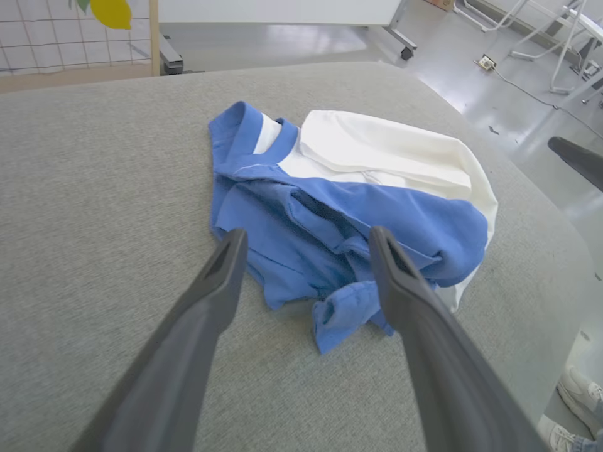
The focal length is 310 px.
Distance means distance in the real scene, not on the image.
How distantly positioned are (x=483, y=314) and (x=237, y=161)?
249 millimetres

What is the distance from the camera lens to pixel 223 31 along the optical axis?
1.022 m

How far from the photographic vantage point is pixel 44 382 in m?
0.144

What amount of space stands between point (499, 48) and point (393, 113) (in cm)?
239.0

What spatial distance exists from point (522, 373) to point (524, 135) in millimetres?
1590

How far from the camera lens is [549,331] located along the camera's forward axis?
0.931 feet

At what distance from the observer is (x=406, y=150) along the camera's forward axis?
0.301m

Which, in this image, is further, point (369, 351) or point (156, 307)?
point (369, 351)

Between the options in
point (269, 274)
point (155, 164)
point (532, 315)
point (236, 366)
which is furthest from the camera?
point (532, 315)

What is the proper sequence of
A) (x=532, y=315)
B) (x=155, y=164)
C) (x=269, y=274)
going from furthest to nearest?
(x=532, y=315), (x=155, y=164), (x=269, y=274)

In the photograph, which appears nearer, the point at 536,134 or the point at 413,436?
the point at 413,436

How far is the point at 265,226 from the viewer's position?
219 millimetres

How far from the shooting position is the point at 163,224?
0.686ft

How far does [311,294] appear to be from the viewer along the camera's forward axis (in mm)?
209

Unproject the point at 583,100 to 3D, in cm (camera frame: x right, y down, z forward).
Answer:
(199.3, -88.8, 211.0)

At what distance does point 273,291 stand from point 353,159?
0.140 m

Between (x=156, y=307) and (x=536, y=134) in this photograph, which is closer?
(x=156, y=307)

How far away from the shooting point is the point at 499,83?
1.716 meters

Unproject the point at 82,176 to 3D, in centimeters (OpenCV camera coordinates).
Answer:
(-15.3, -3.4, 20.9)

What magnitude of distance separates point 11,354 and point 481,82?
80.10 inches

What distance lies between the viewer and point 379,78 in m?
0.473

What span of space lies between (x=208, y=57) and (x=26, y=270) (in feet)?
3.088

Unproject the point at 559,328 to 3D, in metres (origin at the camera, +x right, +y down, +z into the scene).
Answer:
(0.243, 0.096, 0.290)
